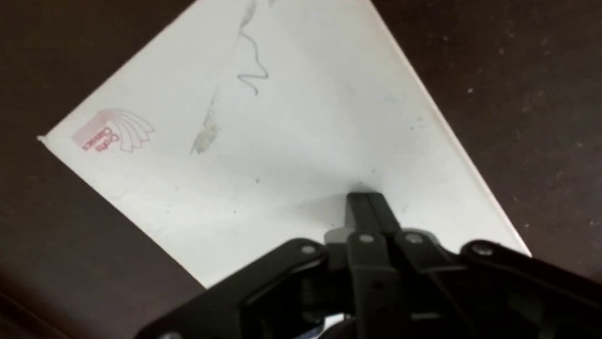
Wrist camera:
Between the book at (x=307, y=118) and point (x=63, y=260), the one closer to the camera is the book at (x=307, y=118).
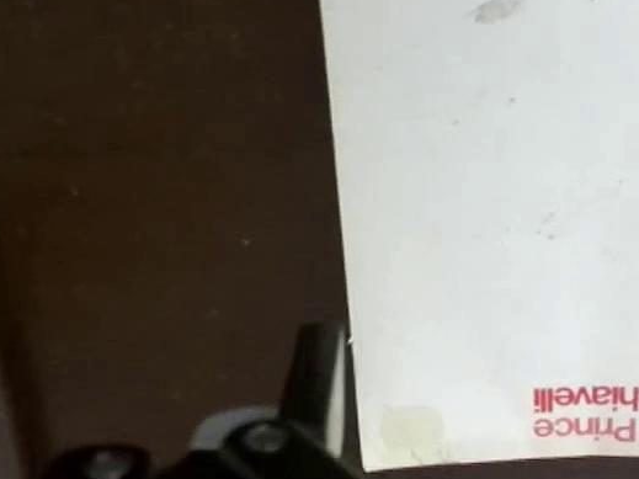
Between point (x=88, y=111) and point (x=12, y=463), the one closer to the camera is point (x=88, y=111).
